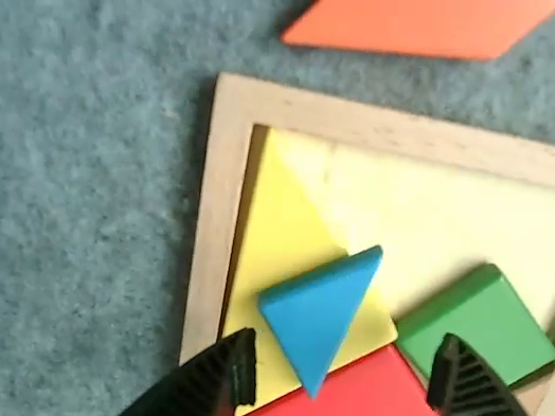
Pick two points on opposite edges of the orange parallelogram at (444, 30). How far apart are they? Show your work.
Actual span ≈ 5.4 cm
Edge pixels: (285, 30), (533, 30)
Span in pixels = 533 - 285 = 248 px
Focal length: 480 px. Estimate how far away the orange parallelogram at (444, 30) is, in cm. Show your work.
Depth = focal length × actual span / span in pixels = 480 × 5.4 / 248 = 10.5 cm
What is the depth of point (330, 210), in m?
0.126
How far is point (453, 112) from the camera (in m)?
0.120
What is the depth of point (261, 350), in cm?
13.5
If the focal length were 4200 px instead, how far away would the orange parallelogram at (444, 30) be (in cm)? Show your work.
Depth = focal length × actual span / span in pixels = 4200 × 5.4 / 248 = 91.5 cm
